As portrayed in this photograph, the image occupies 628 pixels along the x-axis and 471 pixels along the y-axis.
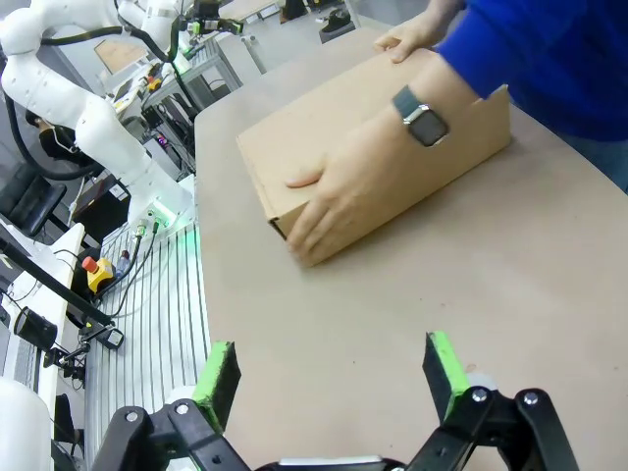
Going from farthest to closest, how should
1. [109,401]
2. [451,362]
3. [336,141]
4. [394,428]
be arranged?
[109,401], [336,141], [394,428], [451,362]

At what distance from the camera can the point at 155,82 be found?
76.68 inches

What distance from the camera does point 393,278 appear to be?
0.41 metres

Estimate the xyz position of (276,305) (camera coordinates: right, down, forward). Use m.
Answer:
(-0.050, 0.081, 0.460)

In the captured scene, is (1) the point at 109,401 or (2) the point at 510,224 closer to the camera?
(2) the point at 510,224

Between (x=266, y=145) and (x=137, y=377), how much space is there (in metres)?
0.55

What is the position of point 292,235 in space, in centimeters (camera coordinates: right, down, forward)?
(-2.6, -1.0, 42.0)

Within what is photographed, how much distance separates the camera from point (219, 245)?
0.58m

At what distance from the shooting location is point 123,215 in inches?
83.49

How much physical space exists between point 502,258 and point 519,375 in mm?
138

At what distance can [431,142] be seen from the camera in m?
0.35

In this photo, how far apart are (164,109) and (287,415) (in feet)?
8.45

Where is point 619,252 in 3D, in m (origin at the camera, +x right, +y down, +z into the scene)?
(0.353, 0.011, 0.302)

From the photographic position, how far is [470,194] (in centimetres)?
43.8

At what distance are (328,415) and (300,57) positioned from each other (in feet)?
3.14

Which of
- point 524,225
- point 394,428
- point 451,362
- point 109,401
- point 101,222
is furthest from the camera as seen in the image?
point 101,222

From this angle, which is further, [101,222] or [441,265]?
[101,222]

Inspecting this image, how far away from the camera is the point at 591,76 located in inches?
13.62

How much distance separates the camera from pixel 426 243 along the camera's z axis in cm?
42.3

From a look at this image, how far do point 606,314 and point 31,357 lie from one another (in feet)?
3.70

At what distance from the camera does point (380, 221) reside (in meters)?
0.45

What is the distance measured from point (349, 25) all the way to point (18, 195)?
103.87 inches

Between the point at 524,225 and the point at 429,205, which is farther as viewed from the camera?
the point at 429,205
